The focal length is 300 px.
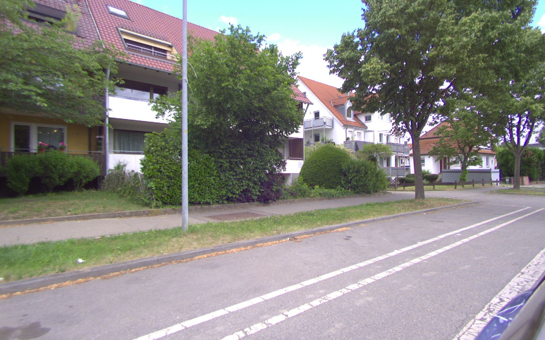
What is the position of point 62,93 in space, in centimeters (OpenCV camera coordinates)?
(-655, -229, 909)

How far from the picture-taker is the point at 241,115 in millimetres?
10479

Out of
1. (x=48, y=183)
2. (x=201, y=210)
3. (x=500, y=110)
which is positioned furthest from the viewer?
(x=500, y=110)

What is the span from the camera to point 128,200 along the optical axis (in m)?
10.2

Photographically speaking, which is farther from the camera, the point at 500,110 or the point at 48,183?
the point at 500,110

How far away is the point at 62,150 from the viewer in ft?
48.7

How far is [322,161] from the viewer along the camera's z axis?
16597mm

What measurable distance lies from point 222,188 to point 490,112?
2411 centimetres

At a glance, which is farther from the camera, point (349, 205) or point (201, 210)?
point (349, 205)

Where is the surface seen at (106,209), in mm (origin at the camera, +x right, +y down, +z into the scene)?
(-4798, 1092, 8486)

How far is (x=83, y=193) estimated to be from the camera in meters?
12.3

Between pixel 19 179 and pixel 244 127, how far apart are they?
8902 millimetres

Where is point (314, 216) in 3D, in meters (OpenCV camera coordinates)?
(1.23, 1.33, 8.80)

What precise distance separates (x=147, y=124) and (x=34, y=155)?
20.6ft

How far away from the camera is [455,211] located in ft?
37.5

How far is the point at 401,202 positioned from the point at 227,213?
7865mm

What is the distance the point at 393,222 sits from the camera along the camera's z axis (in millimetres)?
8855

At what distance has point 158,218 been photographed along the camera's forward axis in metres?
8.07

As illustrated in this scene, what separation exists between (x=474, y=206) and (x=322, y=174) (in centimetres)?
698

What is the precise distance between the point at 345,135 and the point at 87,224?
95.6 feet

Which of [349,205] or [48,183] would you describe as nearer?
[349,205]

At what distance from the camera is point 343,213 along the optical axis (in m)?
9.50

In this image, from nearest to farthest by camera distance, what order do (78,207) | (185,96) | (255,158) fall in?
(185,96)
(78,207)
(255,158)
